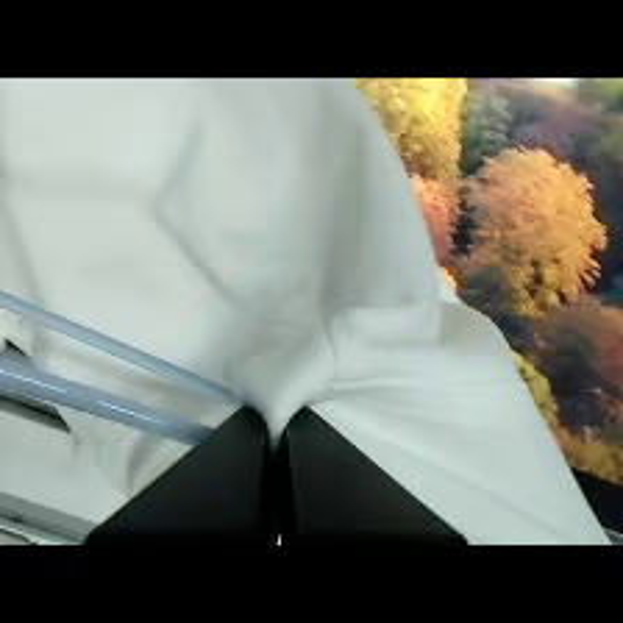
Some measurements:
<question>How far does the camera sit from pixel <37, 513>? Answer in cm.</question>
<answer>48.8 centimeters</answer>
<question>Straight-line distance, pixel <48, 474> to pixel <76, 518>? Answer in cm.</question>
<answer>4.1 centimeters</answer>
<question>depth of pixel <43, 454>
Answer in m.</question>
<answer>0.479 meters</answer>
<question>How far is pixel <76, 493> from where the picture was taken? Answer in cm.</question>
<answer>48.7 centimeters</answer>
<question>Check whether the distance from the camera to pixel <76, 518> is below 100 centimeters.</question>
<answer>yes</answer>
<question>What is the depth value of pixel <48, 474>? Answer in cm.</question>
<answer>48.2 centimeters</answer>
